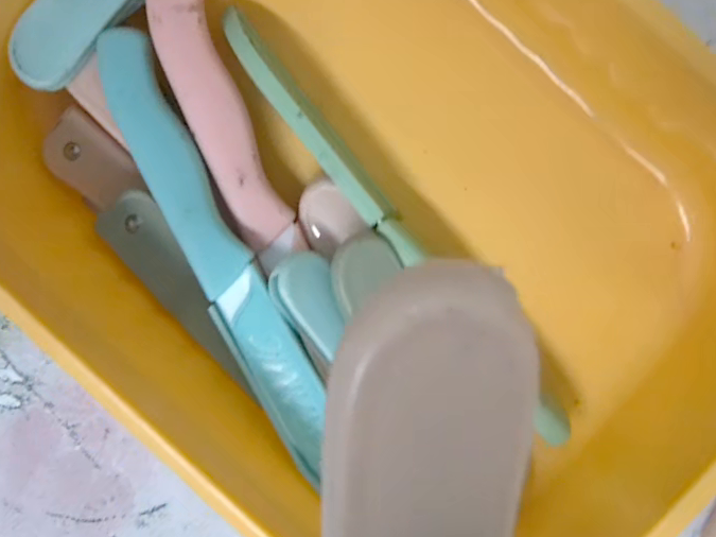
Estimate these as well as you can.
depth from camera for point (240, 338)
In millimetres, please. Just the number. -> 227
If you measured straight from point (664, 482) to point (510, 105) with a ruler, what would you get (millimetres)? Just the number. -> 116
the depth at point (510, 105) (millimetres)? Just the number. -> 229
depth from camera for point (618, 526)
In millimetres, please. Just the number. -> 188
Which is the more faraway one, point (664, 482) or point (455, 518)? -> point (664, 482)
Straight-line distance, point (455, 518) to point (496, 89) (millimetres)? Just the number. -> 175
